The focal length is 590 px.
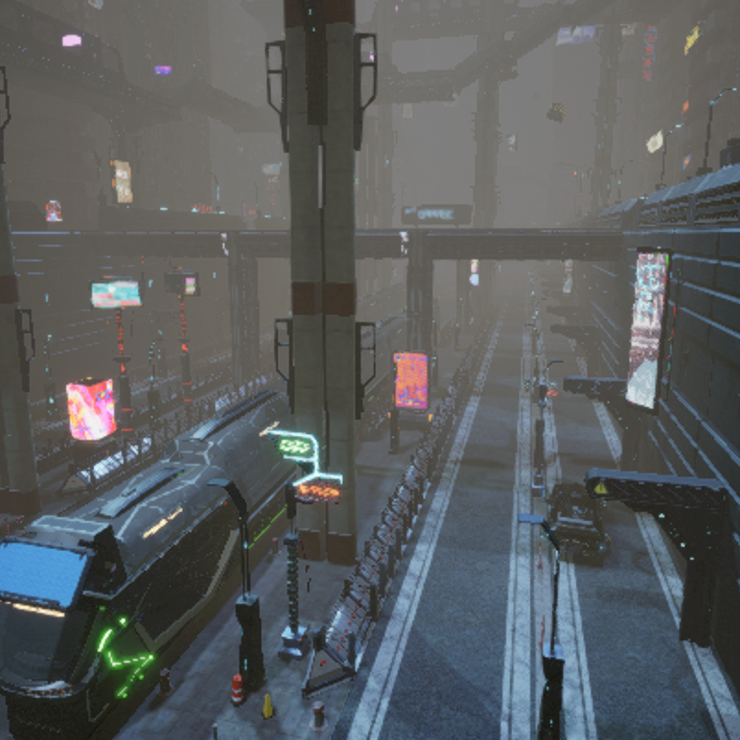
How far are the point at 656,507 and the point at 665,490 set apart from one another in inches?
25.4

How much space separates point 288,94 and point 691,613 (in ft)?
65.5

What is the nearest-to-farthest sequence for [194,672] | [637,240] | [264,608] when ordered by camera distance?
[194,672] < [264,608] < [637,240]

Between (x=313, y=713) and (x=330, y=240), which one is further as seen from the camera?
(x=330, y=240)

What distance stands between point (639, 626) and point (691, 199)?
15630 mm

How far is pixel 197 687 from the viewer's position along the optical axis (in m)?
16.0

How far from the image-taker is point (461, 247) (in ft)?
126

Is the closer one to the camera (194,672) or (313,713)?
(313,713)

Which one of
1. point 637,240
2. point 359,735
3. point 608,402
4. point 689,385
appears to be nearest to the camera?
point 359,735

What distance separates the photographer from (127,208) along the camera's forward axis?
170 feet

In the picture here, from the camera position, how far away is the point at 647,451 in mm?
27703

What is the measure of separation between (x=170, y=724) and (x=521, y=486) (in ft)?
60.2

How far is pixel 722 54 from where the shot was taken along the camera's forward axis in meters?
52.1

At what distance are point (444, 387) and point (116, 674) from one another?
111ft

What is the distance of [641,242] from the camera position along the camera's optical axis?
29.9m

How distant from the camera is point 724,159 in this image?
26127 millimetres

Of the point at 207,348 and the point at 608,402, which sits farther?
the point at 207,348

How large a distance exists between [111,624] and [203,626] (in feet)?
19.1

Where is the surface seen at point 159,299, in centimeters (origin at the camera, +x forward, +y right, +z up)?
(5562, -1999, 688)

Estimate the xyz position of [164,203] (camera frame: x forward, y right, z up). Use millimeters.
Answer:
(74086, -26123, 21407)

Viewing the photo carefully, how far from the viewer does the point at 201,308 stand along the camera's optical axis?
208 ft

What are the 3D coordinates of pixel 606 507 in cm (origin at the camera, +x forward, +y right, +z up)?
(2545, 1011, -578)

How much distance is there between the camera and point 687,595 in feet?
57.2
